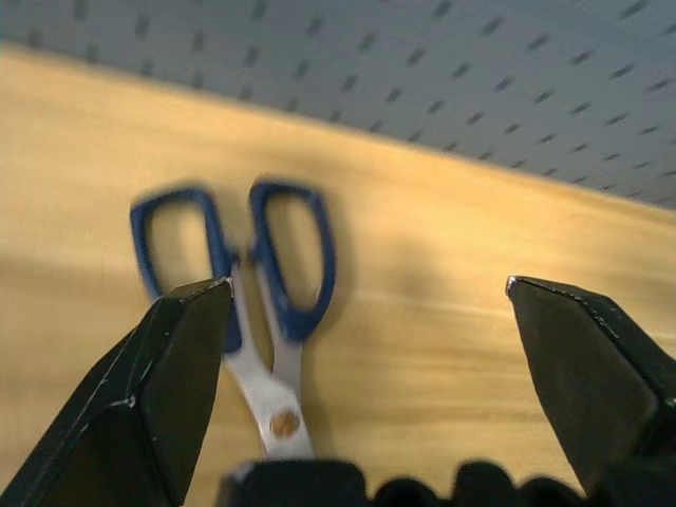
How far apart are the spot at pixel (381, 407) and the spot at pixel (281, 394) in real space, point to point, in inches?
About 1.7 in
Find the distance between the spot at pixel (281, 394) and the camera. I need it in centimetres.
About 15.1 cm
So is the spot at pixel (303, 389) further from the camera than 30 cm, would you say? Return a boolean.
False
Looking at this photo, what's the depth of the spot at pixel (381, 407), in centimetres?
About 17.0 cm
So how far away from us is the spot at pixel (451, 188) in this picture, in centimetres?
About 23.0 cm
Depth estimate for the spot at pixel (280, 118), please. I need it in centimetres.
About 21.6 cm
